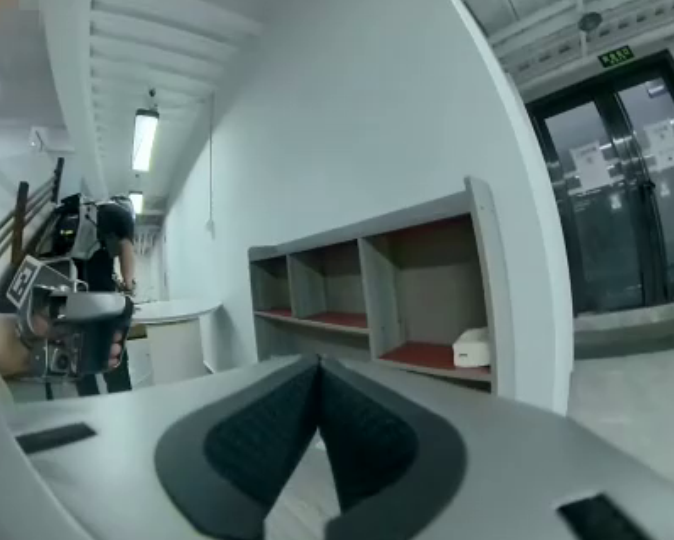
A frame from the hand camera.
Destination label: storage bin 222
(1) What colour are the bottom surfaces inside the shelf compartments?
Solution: Dark red
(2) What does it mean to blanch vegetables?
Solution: Boil briefly, then cool quickly
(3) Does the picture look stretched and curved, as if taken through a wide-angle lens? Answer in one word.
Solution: Yes
(4) Give me the depth of the white pack @ x=473, y=349.
Solution: around 0.416 m
(5) Which has more distance from the camera: the point at x=122, y=44 or the point at x=212, y=366?
Solution: the point at x=212, y=366
(6) What's the depth of the point at x=259, y=170 in this frame?
Solution: around 1.164 m
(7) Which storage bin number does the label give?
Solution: The label gives storage bin 222.
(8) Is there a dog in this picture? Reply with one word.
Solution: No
